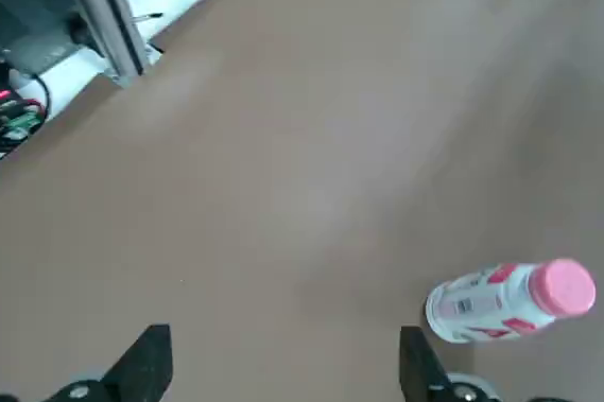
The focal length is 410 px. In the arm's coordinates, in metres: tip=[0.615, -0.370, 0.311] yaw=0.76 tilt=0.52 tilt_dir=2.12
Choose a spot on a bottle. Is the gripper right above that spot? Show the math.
Bottle: pixel (504, 301)
Spot straight below the gripper: (272, 354)
Gap right in the picture: about 0.184 m
Gap up in the picture: about 0.038 m
Picture right, in the arm's axes = (cos(yaw), sin(yaw)) = (cos(0.76), sin(0.76)) = (0.725, 0.689)
Picture up, in the arm's axes = (-sin(yaw), cos(yaw)) = (-0.689, 0.725)
Move = gap right * picture right + gap up * picture up = 0.184 * (0.725, 0.689) + 0.038 * (-0.689, 0.725) = (0.107, 0.154) m
Target = tip + move = (0.615, -0.370) + (0.107, 0.154) = (0.722, -0.216) m
Distance to move = sqrt(0.107^2 + 0.154^2) = 0.188 m
Lined up (within 0.02 m)? 0.188 >= 0.02, so no
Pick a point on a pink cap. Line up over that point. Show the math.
Pink cap: pixel (561, 284)
Spot straight below the gripper: (272, 354)
Gap right in the picture: about 0.201 m
Gap up in the picture: about 0.043 m
Picture right, in the arm's axes = (cos(yaw), sin(yaw)) = (cos(0.76), sin(0.76)) = (0.725, 0.689)
Picture up, in the arm's axes = (-sin(yaw), cos(yaw)) = (-0.689, 0.725)
Move = gap right * picture right + gap up * picture up = 0.201 * (0.725, 0.689) + 0.043 * (-0.689, 0.725) = (0.116, 0.170) m
Target = tip + move = (0.615, -0.370) + (0.116, 0.170) = (0.731, -0.200) m
Distance to move = sqrt(0.116^2 + 0.170^2) = 0.206 m
Lined up before the move (within 0.02 m)? 0.206 >= 0.02, so no
